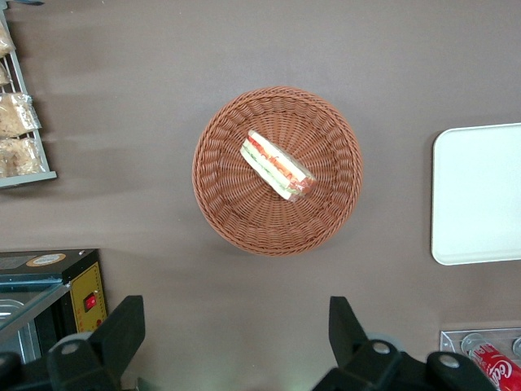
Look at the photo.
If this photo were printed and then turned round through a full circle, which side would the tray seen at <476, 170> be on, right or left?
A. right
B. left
A. right
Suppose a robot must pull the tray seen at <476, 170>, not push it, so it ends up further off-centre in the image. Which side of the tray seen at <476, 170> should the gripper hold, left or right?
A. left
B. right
B. right
